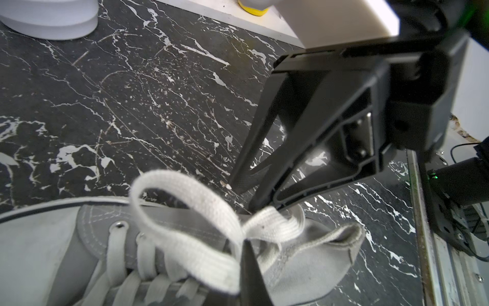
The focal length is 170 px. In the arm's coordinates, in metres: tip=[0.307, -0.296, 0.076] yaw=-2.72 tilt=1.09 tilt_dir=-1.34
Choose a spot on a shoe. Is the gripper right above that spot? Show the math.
Shoe: at (94, 251)
Where the gripper would land: (213, 254)
Gap right in the picture ~ -0.076 m
Gap up in the picture ~ -0.002 m
Picture right, in the arm's axes = (cos(yaw), sin(yaw)) = (cos(-2.72), sin(-2.72)) = (-0.912, -0.409)
Picture up, in the arm's axes = (-sin(yaw), cos(yaw)) = (0.409, -0.912)
Move = gap right * picture right + gap up * picture up = -0.076 * (-0.912, -0.409) + (-0.002) * (0.409, -0.912) = (0.068, 0.033) m
Target = tip + move = (0.307, -0.296) + (0.068, 0.033) = (0.375, -0.263) m
Length of the move = sqrt(0.068**2 + 0.033**2) = 0.076 m
Lined up (within 0.02 m)? 0.076 >= 0.02, so no
